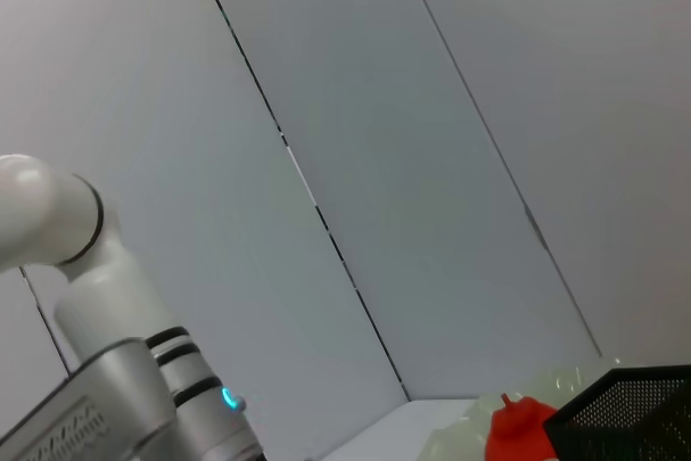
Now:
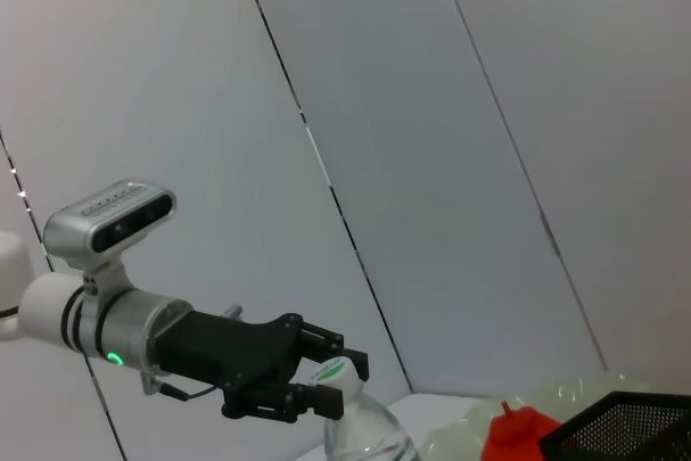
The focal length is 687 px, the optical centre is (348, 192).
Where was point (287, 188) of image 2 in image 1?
[270, 205]
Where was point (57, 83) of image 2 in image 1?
[32, 114]
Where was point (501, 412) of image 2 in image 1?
[501, 405]
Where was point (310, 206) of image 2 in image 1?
[294, 221]
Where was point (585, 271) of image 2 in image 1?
[573, 261]
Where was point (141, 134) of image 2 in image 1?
[120, 160]
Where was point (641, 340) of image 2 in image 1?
[633, 325]
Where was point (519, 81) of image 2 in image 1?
[494, 78]
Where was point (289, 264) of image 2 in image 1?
[278, 281]
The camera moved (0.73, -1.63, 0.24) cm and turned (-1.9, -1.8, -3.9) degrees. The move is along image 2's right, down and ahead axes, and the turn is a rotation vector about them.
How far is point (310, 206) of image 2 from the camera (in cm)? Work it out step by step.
In image 1: (294, 221)
Lens distortion: small
Corrected for the turn = (294, 221) rotated by (1.9, 1.8, 3.9) degrees = (315, 195)
Shift in y = 195 - 206 = -11 px
Pixels from centre = 195 - 192 = 3 px
Depth = (focal length * move down - pixels from centre * move ahead) / shift = (687 * (-1.63) - 3 * 0.24) / (-11) = (-1119.81 - 0.72) / (-11) = -1120.53 / (-11) = 101.9 cm
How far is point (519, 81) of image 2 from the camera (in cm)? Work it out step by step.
In image 1: (494, 78)
Lens distortion: small
Corrected for the turn = (494, 78) rotated by (1.9, 1.8, 3.9) degrees = (526, 65)
Shift in y = 65 - 81 = -16 px
Pixels from centre = 65 - 192 = -127 px
Depth = (focal length * move down - pixels from centre * move ahead) / shift = (687 * (-1.63) - (-127) * 0.24) / (-16) = (-1119.81 - (-30.48)) / (-16) = -1089.33 / (-16) = 68.1 cm
